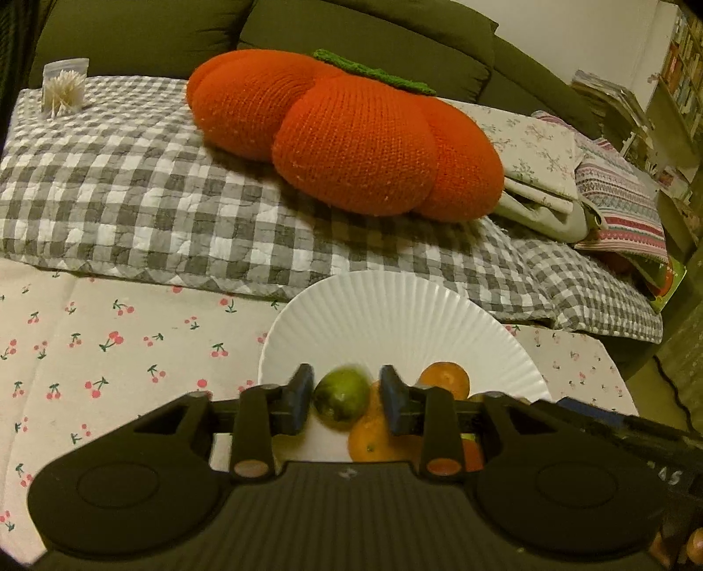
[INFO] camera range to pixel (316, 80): 0.223 m
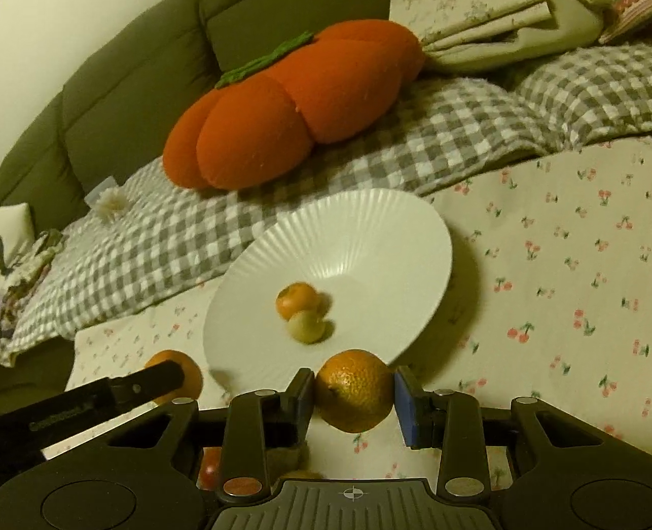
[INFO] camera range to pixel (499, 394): 0.196 m
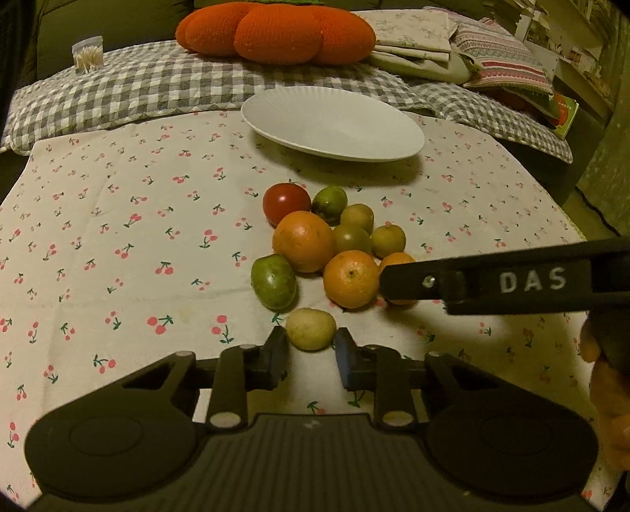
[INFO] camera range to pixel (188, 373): 0.085 m
